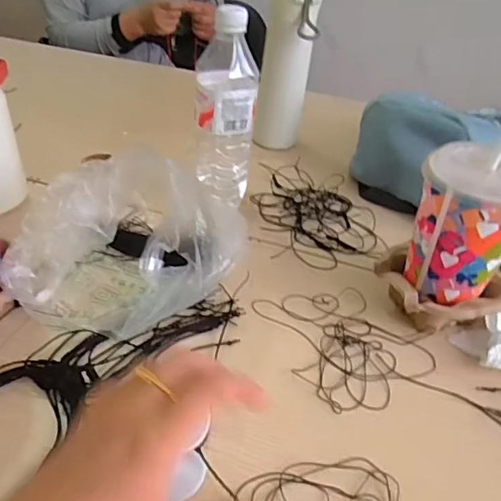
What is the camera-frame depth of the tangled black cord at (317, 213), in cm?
62.7
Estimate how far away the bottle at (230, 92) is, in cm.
57.4
